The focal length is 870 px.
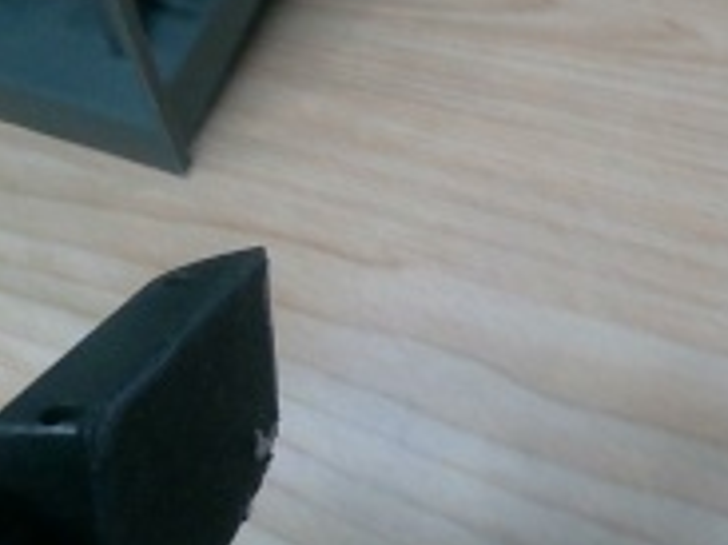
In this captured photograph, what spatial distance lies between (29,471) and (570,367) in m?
0.108

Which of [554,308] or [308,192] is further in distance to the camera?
[308,192]

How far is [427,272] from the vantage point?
17.5 cm

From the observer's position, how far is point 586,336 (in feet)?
0.526

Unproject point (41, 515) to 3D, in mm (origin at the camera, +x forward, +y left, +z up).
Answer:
(70, 23, -18)

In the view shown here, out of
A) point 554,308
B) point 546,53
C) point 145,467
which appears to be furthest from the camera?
point 546,53

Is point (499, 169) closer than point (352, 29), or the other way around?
point (499, 169)

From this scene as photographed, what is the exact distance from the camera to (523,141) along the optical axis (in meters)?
0.194

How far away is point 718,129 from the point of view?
188 mm

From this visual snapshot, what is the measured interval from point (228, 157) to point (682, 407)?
114mm

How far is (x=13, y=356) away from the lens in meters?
0.178

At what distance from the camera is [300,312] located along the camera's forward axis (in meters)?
0.174

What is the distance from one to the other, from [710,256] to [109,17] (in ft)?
0.445

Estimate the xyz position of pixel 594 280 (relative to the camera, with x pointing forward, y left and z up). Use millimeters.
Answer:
(168, -46, -2)

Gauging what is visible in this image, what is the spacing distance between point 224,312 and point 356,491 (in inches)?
2.85

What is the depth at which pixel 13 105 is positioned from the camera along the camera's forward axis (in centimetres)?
21.2

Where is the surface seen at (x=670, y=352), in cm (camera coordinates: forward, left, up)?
(15.6, -5.7, -1.5)

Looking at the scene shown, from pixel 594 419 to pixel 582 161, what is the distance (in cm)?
6.4

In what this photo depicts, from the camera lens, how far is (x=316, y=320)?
0.172 meters

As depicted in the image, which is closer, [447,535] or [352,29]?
[447,535]

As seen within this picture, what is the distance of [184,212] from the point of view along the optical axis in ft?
0.639

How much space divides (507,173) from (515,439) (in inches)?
2.53

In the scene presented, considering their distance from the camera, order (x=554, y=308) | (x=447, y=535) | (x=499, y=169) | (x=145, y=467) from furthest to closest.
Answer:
(x=499, y=169), (x=554, y=308), (x=447, y=535), (x=145, y=467)
